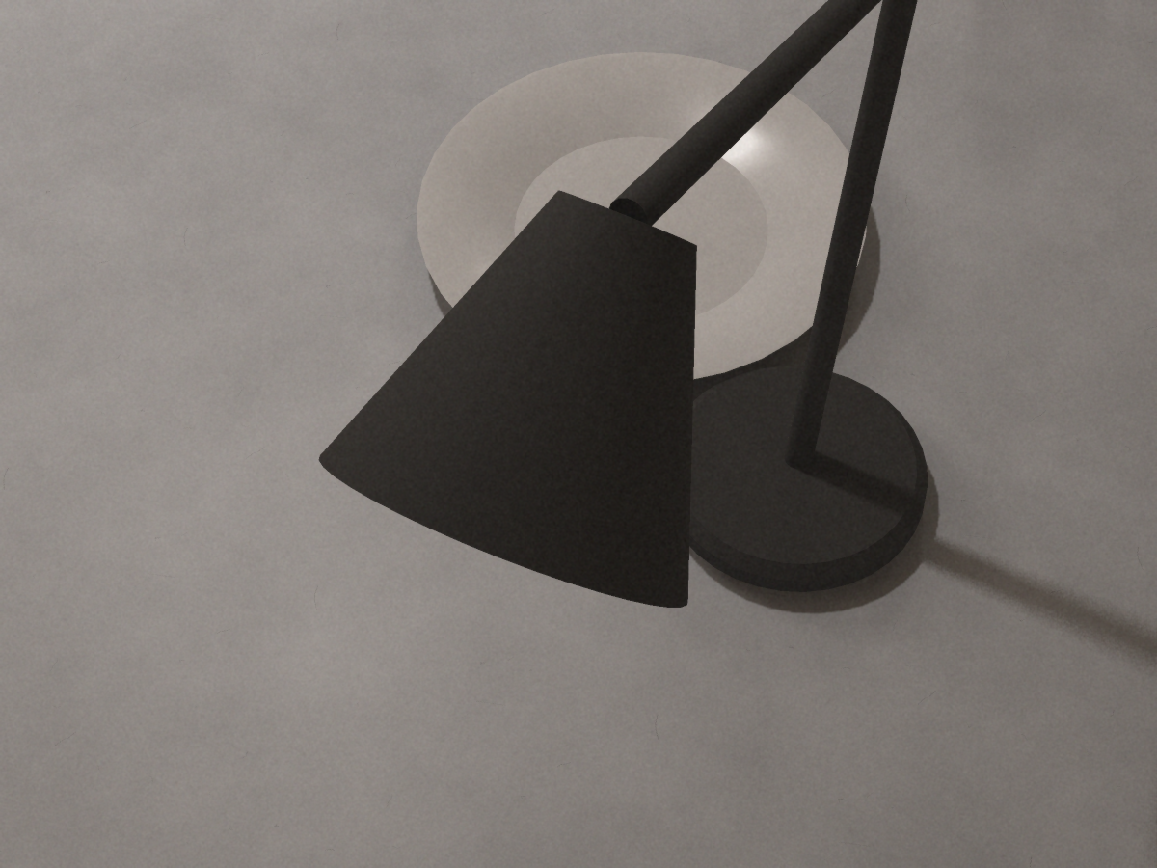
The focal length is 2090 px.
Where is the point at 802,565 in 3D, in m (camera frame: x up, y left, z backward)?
(-0.053, -0.090, -0.837)

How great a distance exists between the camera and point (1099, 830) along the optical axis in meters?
0.784

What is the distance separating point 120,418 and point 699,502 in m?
0.258

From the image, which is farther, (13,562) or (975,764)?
(13,562)

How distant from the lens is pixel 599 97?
1007 millimetres

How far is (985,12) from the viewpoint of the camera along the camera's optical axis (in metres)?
1.055

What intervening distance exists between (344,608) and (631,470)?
344 millimetres

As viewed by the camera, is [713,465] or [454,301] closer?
[713,465]

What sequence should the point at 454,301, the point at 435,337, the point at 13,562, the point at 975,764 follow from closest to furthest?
the point at 435,337 < the point at 975,764 < the point at 13,562 < the point at 454,301

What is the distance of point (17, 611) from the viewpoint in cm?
85.2

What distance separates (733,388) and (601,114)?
184 mm

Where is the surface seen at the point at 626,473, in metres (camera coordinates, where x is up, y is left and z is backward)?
(-0.010, -0.012, -0.529)

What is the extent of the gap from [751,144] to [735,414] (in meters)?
0.169

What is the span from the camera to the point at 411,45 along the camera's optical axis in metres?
1.049

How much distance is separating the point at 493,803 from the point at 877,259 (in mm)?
322

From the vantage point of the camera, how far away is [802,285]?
0.932 m

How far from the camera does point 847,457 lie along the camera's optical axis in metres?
0.868

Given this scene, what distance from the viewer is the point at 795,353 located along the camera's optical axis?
3.035 ft

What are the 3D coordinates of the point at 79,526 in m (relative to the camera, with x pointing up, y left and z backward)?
(-0.039, 0.210, -0.877)

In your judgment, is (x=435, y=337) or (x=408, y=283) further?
(x=408, y=283)

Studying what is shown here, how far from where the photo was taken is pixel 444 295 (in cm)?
92.7

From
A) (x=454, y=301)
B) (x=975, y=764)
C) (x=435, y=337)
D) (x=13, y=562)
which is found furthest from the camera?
(x=454, y=301)

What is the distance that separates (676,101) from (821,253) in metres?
0.119
